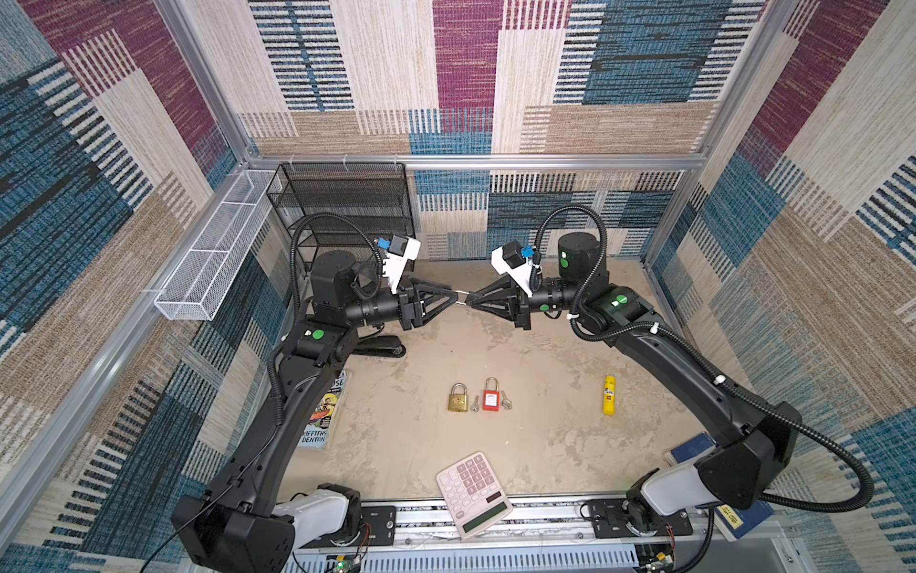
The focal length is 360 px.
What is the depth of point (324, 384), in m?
0.49
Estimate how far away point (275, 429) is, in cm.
42.7
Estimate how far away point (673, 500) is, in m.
0.59
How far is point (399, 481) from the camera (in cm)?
79.8
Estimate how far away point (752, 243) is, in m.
0.83
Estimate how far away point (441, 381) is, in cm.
94.6
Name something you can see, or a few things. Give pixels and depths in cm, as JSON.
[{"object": "red safety padlock", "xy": [491, 395], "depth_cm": 90.5}, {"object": "brass padlock", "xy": [457, 402], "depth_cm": 90.2}, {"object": "white wire mesh basket", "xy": [218, 253], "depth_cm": 77.7}, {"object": "pink calculator", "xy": [475, 500], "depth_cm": 75.7}, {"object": "black stapler", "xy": [399, 350], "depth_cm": 100.1}]
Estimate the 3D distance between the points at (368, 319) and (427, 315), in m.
0.09
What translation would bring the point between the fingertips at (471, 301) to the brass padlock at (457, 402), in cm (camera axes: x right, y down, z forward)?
-2.8, 25.4, 25.7
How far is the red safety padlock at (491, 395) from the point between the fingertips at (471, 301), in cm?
35.7
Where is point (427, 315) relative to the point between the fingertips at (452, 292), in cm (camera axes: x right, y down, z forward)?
-4.0, 3.8, -4.1
